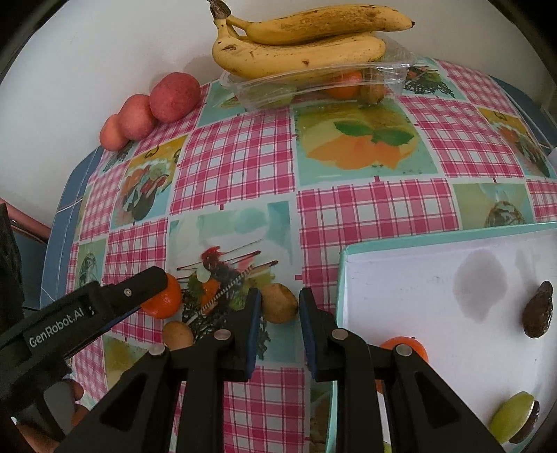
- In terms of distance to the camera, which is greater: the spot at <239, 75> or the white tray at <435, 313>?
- the spot at <239, 75>
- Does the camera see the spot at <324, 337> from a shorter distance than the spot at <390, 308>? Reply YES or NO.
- YES
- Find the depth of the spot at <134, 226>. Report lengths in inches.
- 7.9 inches
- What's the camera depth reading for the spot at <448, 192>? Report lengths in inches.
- 4.7 inches
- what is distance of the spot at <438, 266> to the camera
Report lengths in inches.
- 4.4 inches
